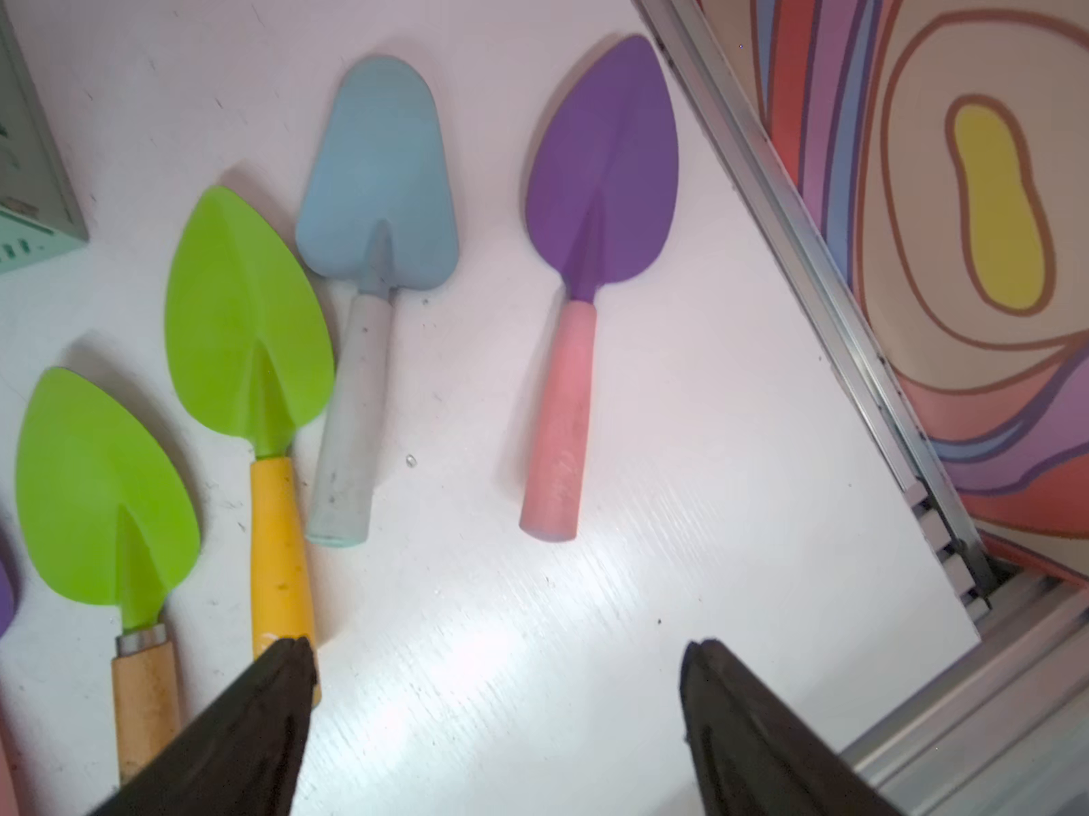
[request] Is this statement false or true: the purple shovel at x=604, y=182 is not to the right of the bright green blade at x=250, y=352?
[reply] false
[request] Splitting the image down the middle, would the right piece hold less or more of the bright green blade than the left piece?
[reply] less
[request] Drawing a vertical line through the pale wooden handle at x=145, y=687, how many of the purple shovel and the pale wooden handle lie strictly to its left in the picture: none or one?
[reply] none
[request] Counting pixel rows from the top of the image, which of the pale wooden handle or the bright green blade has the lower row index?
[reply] the bright green blade
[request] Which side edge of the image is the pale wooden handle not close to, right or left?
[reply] right
